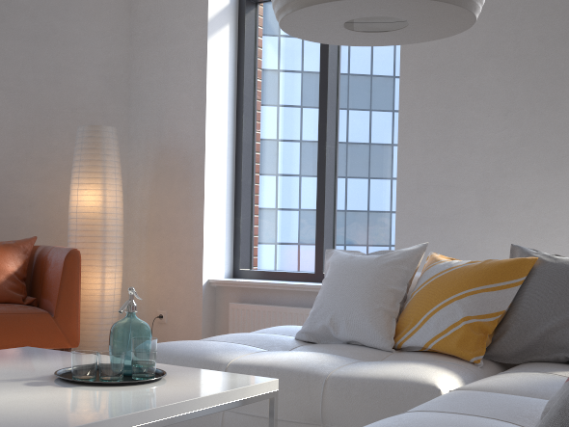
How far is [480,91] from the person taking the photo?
179 inches

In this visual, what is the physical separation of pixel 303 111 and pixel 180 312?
60.2 inches

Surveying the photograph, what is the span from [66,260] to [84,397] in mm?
2451

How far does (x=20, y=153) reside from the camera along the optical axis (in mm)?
5598

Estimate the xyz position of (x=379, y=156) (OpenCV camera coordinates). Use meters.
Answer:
(0.58, -0.34, 5.34)

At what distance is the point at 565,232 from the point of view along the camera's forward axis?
4310 mm

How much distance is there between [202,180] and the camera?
17.9ft

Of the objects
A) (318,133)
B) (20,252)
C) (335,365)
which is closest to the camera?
(335,365)

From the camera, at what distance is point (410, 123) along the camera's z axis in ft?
15.6

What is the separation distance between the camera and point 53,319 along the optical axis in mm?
4451

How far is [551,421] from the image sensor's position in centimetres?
81

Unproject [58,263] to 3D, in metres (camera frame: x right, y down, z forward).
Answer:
(-1.23, 0.27, 4.55)

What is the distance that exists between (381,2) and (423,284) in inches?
60.0

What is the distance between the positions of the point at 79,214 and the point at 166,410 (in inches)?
130

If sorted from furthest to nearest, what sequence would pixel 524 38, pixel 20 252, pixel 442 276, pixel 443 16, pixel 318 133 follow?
1. pixel 318 133
2. pixel 20 252
3. pixel 524 38
4. pixel 442 276
5. pixel 443 16

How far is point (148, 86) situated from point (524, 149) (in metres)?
2.52

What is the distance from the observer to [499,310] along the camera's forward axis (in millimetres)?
3264

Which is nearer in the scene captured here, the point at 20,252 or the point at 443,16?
the point at 443,16

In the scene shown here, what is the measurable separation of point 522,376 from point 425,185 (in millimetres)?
2016

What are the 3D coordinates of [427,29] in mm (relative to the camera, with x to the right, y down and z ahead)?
(400, -516, 2490)

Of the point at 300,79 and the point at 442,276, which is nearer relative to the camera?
the point at 442,276

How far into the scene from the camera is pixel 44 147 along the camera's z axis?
5.64 meters

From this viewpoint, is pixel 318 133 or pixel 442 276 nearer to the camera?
pixel 442 276
